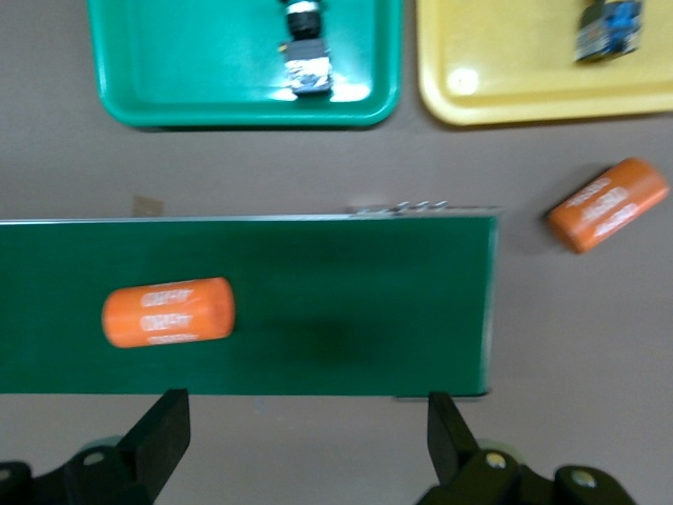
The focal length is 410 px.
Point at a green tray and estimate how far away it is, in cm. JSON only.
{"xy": [200, 62], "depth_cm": 35.3}
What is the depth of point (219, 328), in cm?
28.7
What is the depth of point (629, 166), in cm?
33.5
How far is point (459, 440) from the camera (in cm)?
11.5
